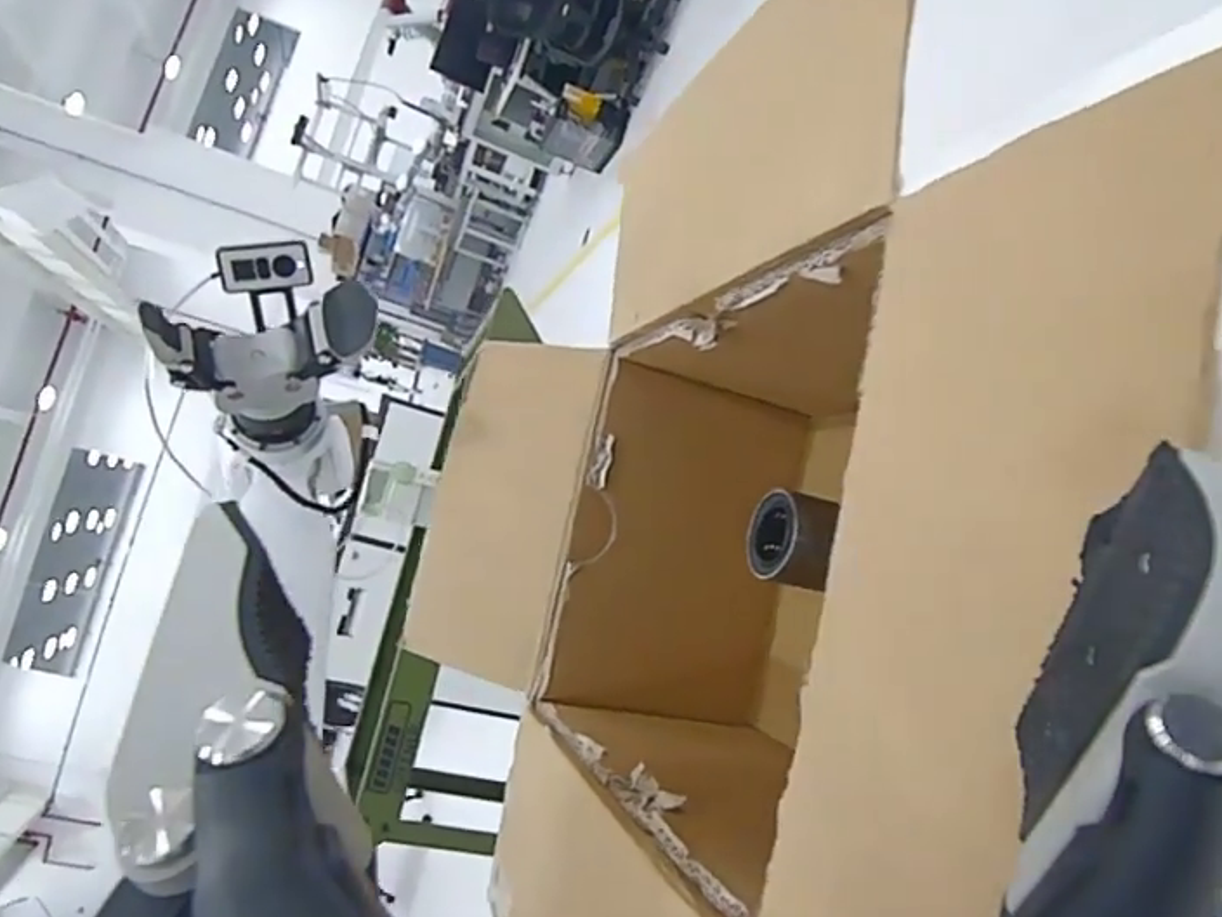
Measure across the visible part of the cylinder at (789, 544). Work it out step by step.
Physical size ≈ 4.9 cm
Endpoints: (782, 584), (798, 494)
Size in the image = √((798 - 782)² + (584 - 494)²) = 91 px
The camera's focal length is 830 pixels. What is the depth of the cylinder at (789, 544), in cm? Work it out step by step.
Distance from the camera = focal length × physical size / size in the image = 830 × 4.9 / 91 = 44.7 cm
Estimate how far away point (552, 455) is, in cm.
53.6
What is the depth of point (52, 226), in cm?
481.1
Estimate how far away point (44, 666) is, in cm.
561.5
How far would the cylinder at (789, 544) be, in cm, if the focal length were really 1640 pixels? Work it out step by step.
Distance from the camera = focal length × physical size / size in the image = 1640 × 4.9 / 91 = 88.3 cm
